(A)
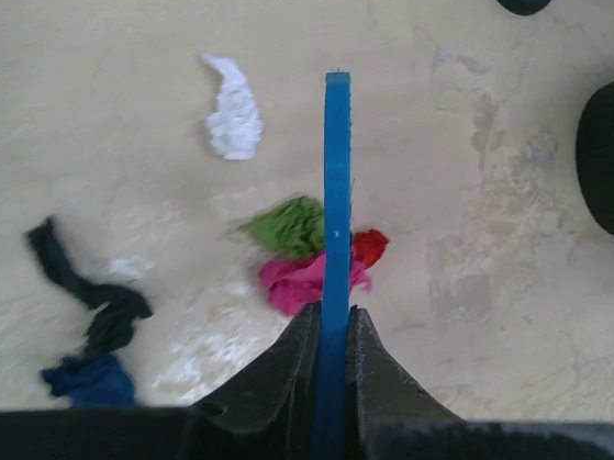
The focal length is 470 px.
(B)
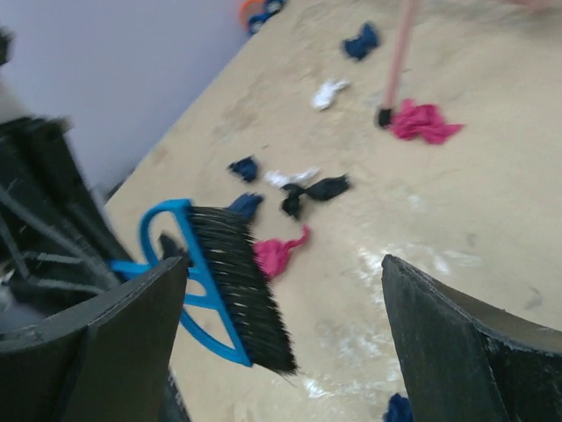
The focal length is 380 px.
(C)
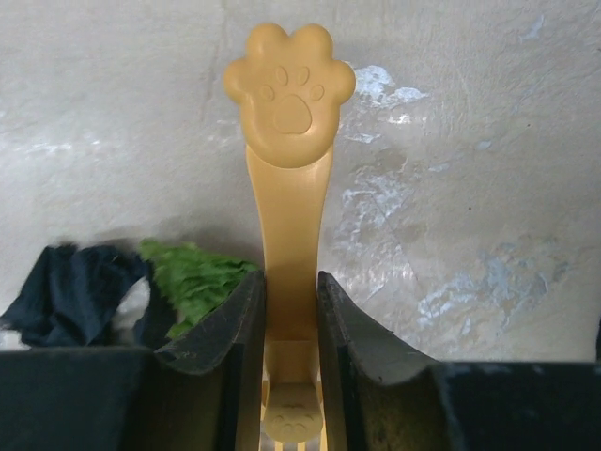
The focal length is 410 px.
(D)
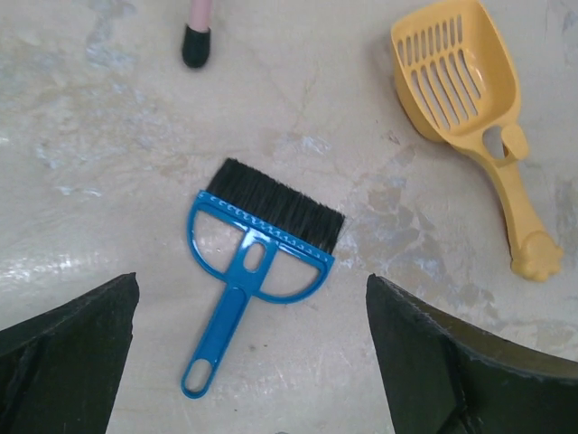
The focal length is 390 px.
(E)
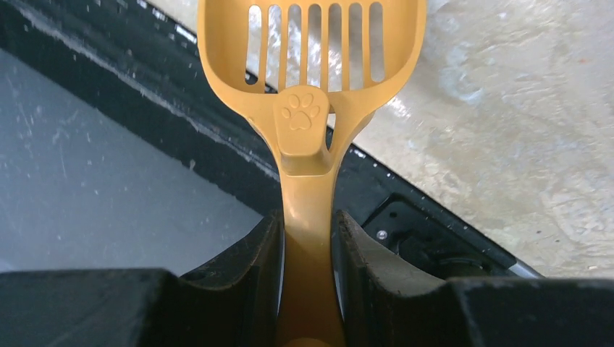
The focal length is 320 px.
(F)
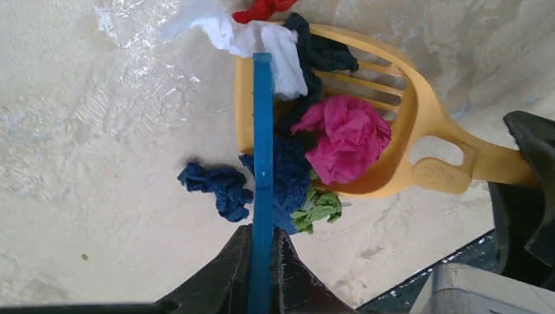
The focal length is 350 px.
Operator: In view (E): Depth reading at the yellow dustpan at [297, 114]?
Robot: Around 0.109 m.
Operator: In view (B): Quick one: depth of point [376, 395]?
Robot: It's about 0.332 m away.
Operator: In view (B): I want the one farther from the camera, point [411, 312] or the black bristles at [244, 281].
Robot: Probably the black bristles at [244, 281].
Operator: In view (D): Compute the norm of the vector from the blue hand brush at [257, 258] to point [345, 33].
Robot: It comes to 0.195 m.
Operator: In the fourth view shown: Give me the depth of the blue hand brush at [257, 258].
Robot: I'd say 0.273 m.
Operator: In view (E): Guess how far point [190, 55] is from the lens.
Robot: Looks like 0.238 m.
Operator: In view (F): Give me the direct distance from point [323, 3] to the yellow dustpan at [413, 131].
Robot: They're about 0.082 m apart.
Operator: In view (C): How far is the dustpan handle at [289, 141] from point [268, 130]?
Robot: I'd say 0.007 m.
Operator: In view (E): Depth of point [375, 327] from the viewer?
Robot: Somewhere near 0.057 m.
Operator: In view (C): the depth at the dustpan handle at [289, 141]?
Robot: It's roughly 0.122 m from the lens.
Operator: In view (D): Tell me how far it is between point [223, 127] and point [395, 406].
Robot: Looks like 0.216 m.
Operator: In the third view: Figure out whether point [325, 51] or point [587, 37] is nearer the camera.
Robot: Point [325, 51] sits closer.
